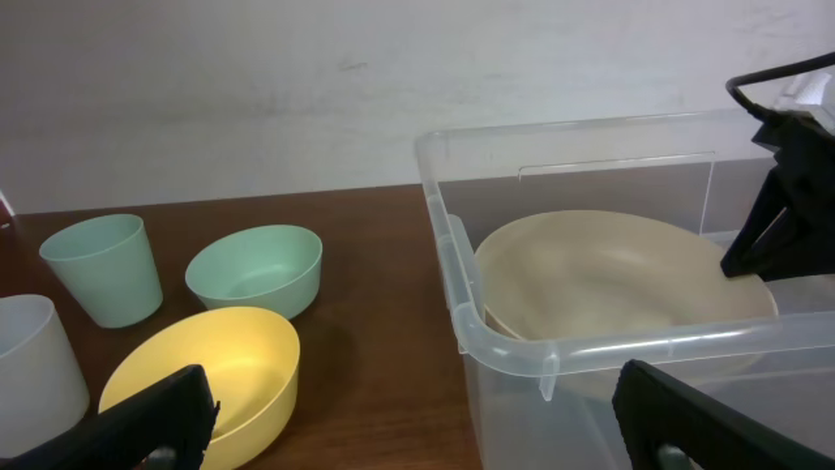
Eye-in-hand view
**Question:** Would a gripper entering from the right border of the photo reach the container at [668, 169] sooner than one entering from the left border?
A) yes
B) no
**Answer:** A

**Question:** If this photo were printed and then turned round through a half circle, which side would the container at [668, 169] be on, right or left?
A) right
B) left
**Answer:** B

